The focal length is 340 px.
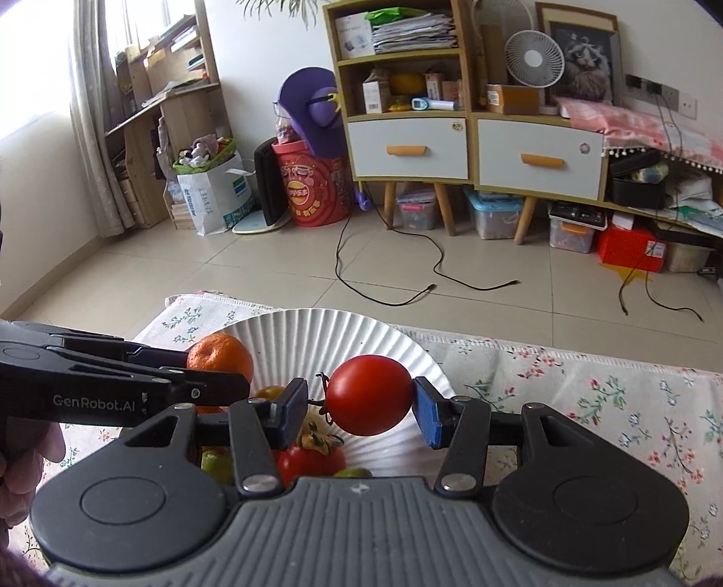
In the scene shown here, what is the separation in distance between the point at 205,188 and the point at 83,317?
2.478 ft

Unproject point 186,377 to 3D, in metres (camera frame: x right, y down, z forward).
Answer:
(-0.078, 0.032, 0.137)

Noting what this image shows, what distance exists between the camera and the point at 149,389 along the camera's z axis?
103 millimetres

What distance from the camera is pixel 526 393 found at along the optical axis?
192 millimetres

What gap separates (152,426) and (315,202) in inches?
46.70

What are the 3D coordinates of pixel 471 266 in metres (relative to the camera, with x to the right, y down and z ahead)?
(0.312, -0.110, 0.889)

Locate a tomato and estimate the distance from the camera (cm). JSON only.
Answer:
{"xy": [368, 395], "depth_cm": 12.7}

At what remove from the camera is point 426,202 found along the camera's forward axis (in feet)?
3.31

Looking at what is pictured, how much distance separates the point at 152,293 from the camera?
1.08 meters

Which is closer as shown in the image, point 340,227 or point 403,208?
point 403,208

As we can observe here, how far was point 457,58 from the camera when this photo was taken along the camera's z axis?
72.4 centimetres

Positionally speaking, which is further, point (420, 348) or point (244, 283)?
point (244, 283)

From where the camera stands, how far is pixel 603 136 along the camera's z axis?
601 millimetres

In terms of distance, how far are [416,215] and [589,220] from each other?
1.801ft

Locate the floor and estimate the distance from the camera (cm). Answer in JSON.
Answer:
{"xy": [271, 280], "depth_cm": 99.9}

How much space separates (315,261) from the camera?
3.420 ft

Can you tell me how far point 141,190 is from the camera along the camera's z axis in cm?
161.1

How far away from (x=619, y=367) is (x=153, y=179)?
2212 millimetres

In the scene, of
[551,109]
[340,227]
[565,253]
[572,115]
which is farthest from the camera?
[340,227]
